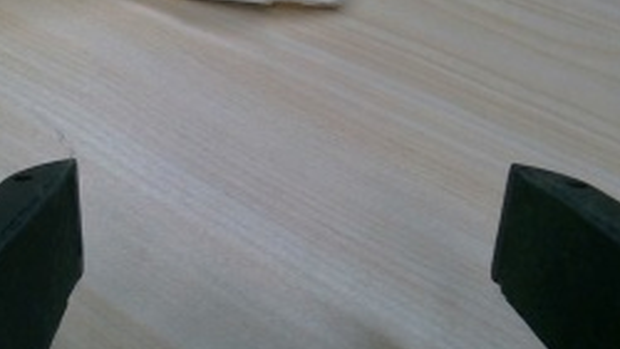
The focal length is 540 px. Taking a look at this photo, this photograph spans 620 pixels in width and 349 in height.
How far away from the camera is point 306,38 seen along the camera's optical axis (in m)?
0.175

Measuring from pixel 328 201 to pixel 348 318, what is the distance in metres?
0.031

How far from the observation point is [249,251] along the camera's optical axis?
133 mm

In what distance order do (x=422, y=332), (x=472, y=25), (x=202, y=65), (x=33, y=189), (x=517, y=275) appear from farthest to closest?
(x=472, y=25)
(x=202, y=65)
(x=422, y=332)
(x=517, y=275)
(x=33, y=189)

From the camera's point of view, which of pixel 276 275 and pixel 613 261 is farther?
pixel 276 275

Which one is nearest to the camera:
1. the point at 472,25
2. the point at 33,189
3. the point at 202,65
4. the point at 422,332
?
the point at 33,189

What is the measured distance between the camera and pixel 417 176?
15.4cm

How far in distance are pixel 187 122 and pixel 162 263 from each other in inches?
1.68

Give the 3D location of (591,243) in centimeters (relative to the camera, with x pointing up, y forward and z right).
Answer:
(-0.9, 8.0, 3.8)

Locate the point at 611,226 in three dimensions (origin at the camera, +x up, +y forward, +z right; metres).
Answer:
(-0.007, 0.078, 0.039)

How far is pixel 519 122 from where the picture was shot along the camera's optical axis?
0.561ft

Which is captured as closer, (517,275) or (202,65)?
(517,275)

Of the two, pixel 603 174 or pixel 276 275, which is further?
pixel 603 174

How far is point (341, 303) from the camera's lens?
0.428ft

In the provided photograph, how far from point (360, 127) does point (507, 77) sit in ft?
0.181

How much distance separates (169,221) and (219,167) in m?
0.021

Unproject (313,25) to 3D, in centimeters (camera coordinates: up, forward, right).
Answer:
(4.9, 17.9, 0.1)

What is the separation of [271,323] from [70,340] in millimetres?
45

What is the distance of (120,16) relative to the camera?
0.549ft

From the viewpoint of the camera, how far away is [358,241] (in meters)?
0.140

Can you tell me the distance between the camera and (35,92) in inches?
5.76

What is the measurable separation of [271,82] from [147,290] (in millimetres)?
73

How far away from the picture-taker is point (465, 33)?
0.620ft
